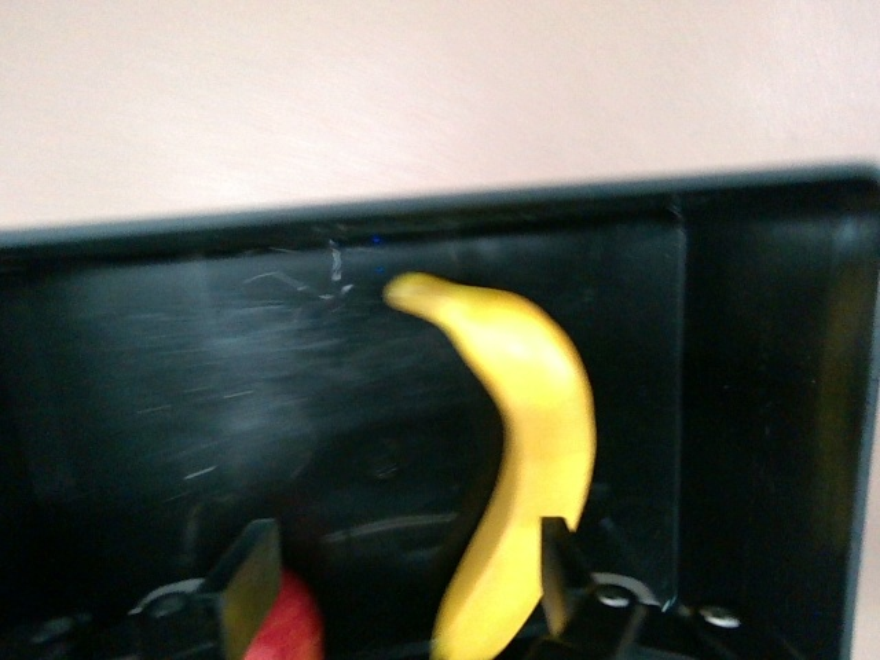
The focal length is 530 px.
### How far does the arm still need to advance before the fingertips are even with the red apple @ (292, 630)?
The fingertips would draw level with the red apple @ (292, 630) after a forward move of 6 cm.

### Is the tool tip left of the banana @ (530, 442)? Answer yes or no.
yes

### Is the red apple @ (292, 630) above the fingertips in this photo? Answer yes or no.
No.

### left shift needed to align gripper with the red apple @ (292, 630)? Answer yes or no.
yes

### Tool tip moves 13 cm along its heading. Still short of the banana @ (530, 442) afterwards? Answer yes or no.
no

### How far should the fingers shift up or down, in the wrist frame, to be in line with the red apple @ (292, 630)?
To bring the jaws onto the red apple @ (292, 630) vertically in the wrist view, the gripper should travel 7 cm down.

